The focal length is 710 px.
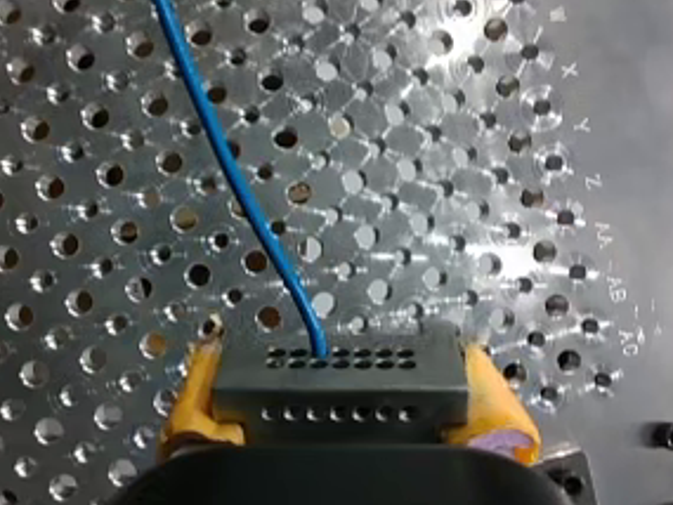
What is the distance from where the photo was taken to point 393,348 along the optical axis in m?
0.12

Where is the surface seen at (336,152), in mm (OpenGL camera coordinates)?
(0, 35, -247)

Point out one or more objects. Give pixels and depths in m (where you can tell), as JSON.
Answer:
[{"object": "blue cable", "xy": [227, 168]}, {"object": "grey connector", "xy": [353, 388], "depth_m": 0.110}]

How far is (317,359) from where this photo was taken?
11.7 cm

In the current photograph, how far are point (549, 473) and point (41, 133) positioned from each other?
0.21 metres

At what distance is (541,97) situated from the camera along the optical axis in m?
0.25

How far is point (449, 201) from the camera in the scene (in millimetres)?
250

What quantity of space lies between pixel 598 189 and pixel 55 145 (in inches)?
7.41

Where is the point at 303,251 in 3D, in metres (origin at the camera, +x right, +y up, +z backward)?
(-0.012, 0.000, -0.247)

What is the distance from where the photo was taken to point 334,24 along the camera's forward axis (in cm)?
24.7

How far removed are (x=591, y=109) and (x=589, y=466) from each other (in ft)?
0.42

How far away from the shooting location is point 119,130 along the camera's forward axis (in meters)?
0.24

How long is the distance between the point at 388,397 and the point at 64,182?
0.556 ft

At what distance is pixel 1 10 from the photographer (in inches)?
9.35

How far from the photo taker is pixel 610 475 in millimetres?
255
